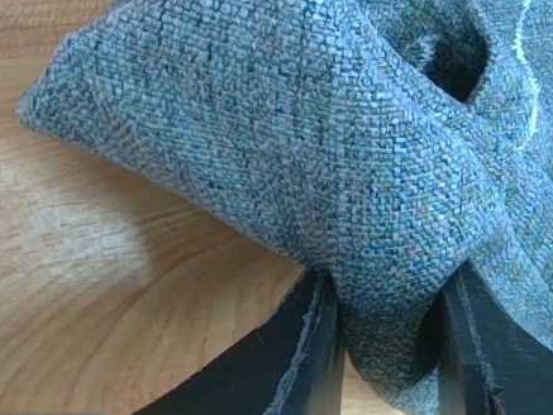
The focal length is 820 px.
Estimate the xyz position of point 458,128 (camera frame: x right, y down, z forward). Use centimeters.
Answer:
(3.1, -1.4, 13.8)

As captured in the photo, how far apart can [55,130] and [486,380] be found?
0.255 ft

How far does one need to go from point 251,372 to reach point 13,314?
5.6cm

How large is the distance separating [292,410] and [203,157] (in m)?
0.056

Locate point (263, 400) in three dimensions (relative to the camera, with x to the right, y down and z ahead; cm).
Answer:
(-0.1, 2.0, 8.5)

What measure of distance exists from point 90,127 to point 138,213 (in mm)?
21

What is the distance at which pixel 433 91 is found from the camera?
0.135 m

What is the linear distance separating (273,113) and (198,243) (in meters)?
0.034

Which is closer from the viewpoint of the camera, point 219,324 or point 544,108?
point 219,324

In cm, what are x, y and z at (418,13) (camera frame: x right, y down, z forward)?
(2.9, -3.9, 16.3)

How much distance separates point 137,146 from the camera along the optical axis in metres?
0.129

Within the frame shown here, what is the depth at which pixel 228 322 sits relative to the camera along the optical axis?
0.502 feet

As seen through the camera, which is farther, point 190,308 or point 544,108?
point 544,108

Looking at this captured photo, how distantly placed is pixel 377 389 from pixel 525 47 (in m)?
0.090

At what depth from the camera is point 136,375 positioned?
14.5cm

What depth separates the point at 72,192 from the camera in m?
0.139

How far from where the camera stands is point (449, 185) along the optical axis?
0.126 metres

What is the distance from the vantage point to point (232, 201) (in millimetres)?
133

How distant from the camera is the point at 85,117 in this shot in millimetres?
128

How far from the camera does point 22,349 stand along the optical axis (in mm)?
136
